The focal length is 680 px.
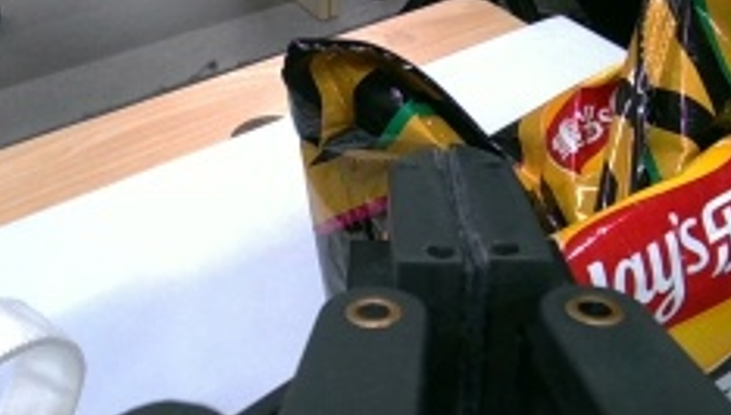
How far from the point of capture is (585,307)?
71 mm

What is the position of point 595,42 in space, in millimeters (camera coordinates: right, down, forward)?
(172, -124, 495)

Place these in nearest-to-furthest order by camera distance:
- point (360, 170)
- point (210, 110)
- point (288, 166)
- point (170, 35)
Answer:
point (360, 170)
point (288, 166)
point (210, 110)
point (170, 35)

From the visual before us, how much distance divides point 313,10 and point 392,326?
1.722m

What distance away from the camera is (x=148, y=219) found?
0.358 m

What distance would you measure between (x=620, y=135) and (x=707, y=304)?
61 millimetres

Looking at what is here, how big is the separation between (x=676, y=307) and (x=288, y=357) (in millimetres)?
219

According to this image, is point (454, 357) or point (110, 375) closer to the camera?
point (454, 357)

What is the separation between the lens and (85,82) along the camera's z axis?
1486 mm

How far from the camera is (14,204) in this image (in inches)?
15.28

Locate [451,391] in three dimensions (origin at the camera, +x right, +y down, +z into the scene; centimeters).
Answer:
(1.1, 2.2, 8.4)

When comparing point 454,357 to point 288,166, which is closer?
point 454,357

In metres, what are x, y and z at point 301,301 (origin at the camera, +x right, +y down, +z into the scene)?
(-0.030, 0.043, 0.321)

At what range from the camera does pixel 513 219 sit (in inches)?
3.50

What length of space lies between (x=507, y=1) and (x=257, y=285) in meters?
1.262

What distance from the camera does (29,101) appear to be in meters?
1.434

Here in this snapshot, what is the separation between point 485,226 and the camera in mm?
86

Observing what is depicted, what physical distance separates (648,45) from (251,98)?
0.347m

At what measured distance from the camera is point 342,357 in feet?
0.215

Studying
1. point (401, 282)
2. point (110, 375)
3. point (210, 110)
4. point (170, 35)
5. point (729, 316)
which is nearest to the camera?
point (401, 282)

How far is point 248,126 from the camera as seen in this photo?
44.3 centimetres

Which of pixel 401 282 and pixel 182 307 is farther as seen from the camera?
pixel 182 307
